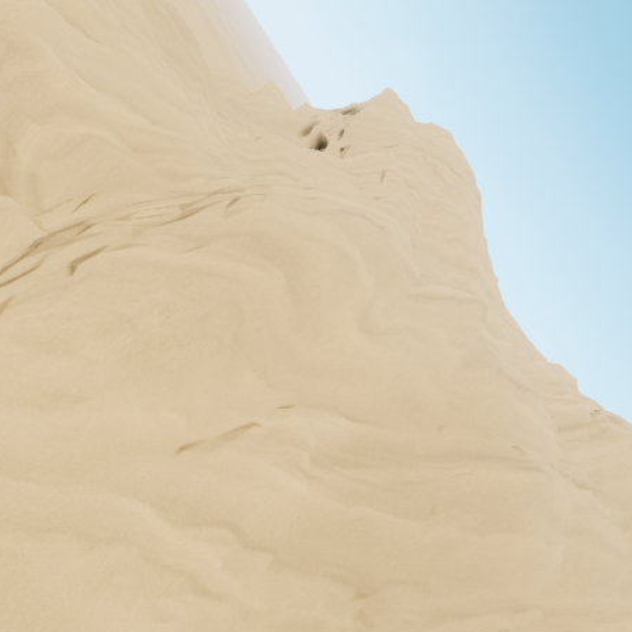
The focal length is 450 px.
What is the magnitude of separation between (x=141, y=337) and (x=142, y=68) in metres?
9.59

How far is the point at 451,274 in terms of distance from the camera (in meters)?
17.0

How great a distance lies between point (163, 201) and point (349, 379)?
5822mm

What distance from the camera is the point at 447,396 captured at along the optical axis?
11729 mm

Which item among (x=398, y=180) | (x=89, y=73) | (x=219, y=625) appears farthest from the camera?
(x=398, y=180)

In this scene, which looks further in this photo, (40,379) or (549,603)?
(549,603)

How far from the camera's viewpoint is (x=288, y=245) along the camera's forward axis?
8.15 metres

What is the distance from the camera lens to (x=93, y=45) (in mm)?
11957

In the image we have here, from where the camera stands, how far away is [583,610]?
1213 centimetres

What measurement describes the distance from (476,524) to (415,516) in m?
1.70

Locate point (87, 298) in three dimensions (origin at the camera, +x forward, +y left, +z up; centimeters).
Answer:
(685, 356, 28)

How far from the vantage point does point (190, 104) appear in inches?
525

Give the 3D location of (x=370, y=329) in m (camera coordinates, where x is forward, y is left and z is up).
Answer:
(10.40, -1.23, -0.30)

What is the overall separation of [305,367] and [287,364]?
0.52 metres

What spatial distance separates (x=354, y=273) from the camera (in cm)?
912

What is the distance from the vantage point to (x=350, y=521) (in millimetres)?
9365

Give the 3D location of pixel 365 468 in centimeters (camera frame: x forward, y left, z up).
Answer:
(996, -108, -335)

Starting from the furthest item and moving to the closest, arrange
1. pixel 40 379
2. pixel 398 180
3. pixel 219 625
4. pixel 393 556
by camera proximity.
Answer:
pixel 398 180 → pixel 393 556 → pixel 219 625 → pixel 40 379

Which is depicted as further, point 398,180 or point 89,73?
point 398,180

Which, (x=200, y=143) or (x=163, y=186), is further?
(x=200, y=143)

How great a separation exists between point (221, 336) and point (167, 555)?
372 centimetres

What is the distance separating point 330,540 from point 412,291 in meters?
5.80

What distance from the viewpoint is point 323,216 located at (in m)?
8.79
